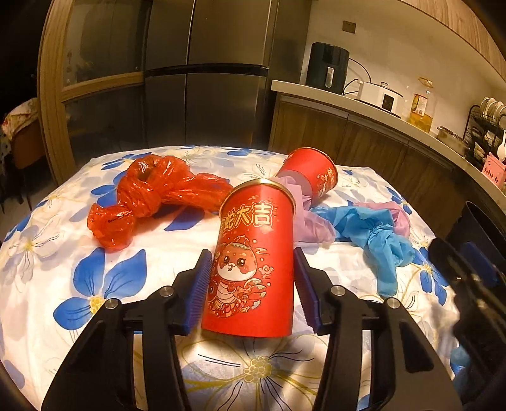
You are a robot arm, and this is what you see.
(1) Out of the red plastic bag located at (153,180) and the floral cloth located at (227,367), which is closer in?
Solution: The floral cloth is closer.
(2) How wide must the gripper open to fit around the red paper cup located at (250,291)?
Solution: 4.2 cm wide.
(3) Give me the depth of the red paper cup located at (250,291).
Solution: Its depth is about 8.4 cm.
